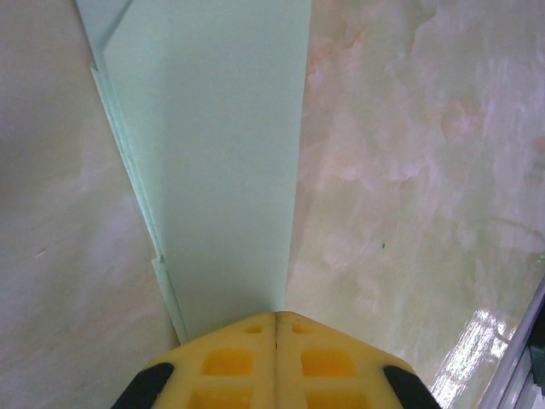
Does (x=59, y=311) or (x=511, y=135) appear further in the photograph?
(x=511, y=135)

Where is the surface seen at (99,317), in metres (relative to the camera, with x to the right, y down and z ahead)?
(-0.036, 0.023, 0.068)

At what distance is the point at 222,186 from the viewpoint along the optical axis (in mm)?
84

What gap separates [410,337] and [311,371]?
93 millimetres

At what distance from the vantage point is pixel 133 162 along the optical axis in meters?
0.07

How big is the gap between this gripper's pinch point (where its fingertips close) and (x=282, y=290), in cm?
0.6

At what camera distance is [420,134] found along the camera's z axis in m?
0.14

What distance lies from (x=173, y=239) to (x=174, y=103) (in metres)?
0.03

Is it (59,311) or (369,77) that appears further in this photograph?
(369,77)

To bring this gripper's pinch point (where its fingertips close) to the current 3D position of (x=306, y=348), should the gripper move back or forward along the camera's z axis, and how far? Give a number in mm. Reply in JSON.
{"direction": "back", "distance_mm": 24}

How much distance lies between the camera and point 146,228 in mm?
73

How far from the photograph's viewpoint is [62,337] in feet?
0.21

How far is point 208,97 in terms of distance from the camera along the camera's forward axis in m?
0.08

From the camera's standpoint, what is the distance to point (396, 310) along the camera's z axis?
0.14 m

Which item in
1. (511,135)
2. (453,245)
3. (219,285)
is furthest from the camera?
(511,135)

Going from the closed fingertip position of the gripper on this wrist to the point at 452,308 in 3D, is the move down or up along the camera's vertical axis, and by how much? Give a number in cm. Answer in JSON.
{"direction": "down", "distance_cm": 2.4}

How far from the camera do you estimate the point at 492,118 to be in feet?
0.59

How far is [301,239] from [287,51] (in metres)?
0.05

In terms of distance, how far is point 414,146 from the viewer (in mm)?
135

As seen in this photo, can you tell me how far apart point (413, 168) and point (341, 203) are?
45 millimetres

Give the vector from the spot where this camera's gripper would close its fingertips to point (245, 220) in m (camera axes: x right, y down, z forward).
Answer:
(-0.008, -0.026, -0.006)

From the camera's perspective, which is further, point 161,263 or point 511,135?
point 511,135

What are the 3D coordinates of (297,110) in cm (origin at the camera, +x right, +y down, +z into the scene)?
(0.7, -2.7, 9.6)

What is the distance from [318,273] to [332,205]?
0.02 metres

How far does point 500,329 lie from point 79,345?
0.25m

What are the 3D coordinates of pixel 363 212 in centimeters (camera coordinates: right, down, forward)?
(3.2, 0.3, 11.8)

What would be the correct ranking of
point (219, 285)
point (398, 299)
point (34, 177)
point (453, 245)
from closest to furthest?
point (34, 177), point (219, 285), point (398, 299), point (453, 245)
